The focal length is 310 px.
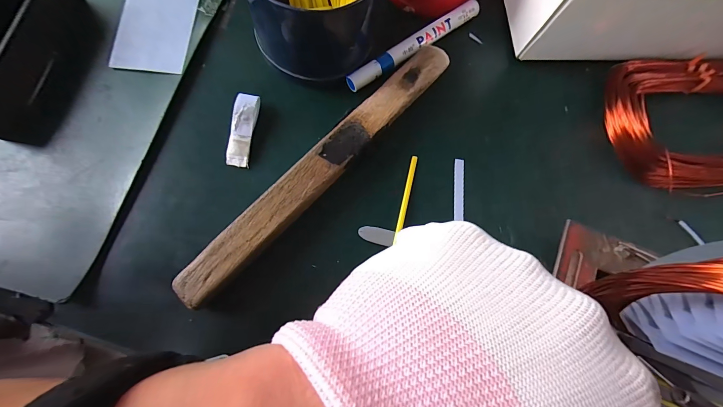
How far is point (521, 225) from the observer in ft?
0.846

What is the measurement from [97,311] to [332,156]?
0.203 meters

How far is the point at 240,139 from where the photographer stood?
9.77 inches

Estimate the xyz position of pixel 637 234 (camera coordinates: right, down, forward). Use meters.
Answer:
(0.235, 0.026, 0.264)

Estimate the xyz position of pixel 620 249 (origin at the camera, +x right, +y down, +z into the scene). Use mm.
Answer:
(188, 33, 225)

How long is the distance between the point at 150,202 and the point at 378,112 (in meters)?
0.191

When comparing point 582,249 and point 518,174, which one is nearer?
point 582,249

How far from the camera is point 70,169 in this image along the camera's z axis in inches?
9.46

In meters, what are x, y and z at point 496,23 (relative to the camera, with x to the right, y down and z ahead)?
(0.129, -0.172, 0.297)

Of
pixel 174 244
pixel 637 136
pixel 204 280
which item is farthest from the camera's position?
pixel 637 136

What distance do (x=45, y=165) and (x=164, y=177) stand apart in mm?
92

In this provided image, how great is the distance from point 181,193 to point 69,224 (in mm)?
79

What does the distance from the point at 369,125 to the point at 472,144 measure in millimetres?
95

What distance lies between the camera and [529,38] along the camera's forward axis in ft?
0.872

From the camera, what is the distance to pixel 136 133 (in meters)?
0.248

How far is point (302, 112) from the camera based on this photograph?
26.7 centimetres

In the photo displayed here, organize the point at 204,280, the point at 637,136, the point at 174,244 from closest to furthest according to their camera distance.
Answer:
the point at 204,280 → the point at 174,244 → the point at 637,136

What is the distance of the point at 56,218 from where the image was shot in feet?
0.743

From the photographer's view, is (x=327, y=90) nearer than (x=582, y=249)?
No

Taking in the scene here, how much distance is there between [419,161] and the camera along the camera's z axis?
0.861ft

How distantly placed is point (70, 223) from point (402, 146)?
260 millimetres

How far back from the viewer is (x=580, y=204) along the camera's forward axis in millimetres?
267

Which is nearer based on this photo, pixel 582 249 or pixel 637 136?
pixel 582 249
